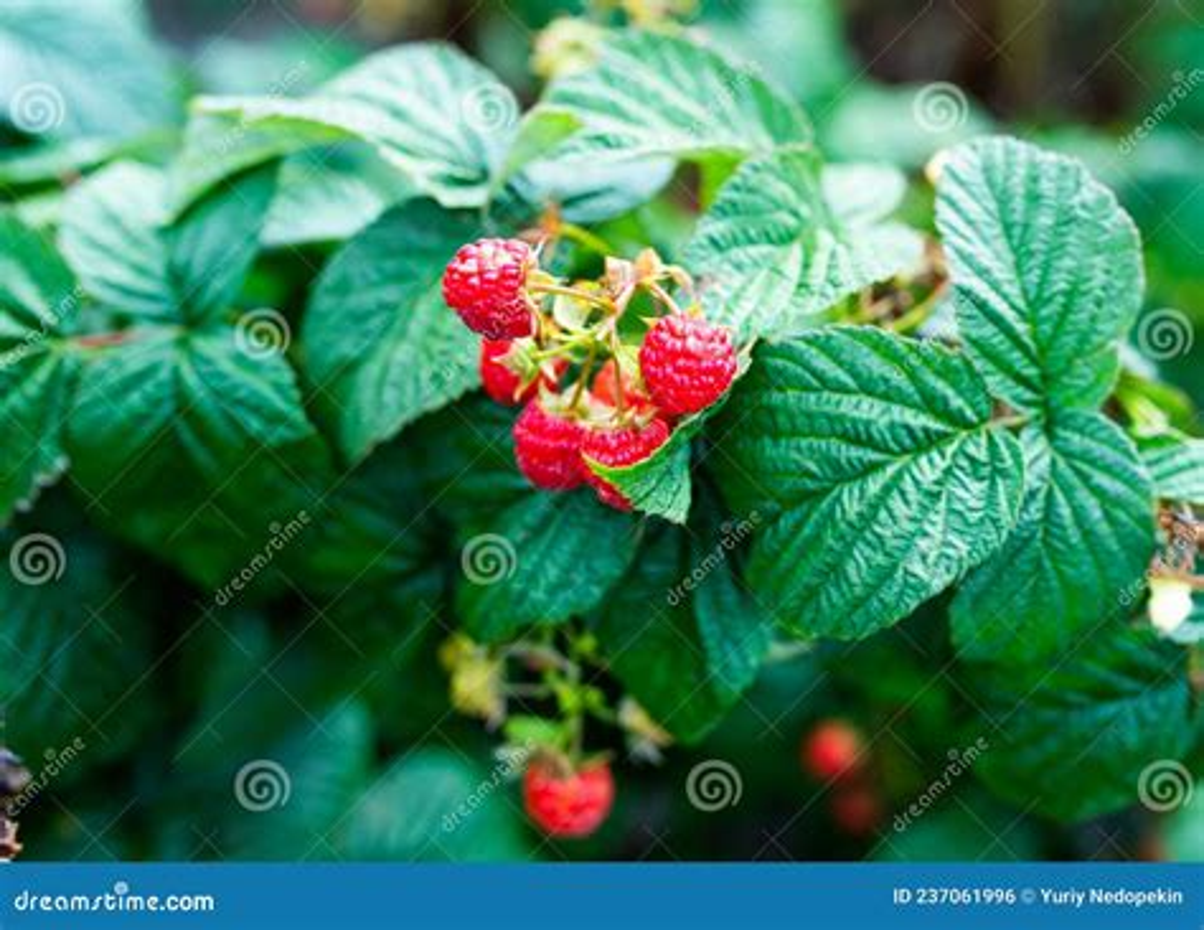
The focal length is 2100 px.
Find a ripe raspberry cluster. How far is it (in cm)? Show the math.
Location: (585, 359)
Endpoints: (445, 275), (687, 415)
Apparent size = √((687 − 445)² + (415 − 275)²) = 280 px
True size ≈ 5.8 cm
Depth = focal length × true size / apparent size = 2100 × 5.8 / 280 = 43.5 cm
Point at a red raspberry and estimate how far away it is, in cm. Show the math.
Location: (687, 364)
Endpoints: (676, 412), (697, 318)
Apparent size = √((697 − 676)² + (412 − 318)²) = 96 px
True size ≈ 1.9 cm
Depth = focal length × true size / apparent size = 2100 × 1.9 / 96 = 41.6 cm
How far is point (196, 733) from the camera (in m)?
0.618
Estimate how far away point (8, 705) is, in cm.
56.6
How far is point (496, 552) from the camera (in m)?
0.516
